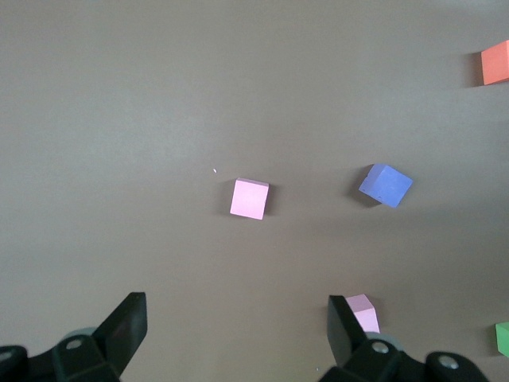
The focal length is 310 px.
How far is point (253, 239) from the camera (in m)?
0.631
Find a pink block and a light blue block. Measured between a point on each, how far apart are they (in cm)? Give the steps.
Pink block: at (250, 192), depth ≈ 55.8 cm
Light blue block: at (386, 185), depth ≈ 55.4 cm
Offset across the image ≈ 24.6 cm
Depth offset = 55.8 - 55.4 = 0.4 cm
Straight-line distance = √(offset across the image² + depth offset²) = √(24.6² + 0.4²) = 24.6 cm
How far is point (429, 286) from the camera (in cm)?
64.1
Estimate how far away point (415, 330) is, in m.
0.653
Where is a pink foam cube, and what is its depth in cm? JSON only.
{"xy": [363, 308], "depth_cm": 59.2}
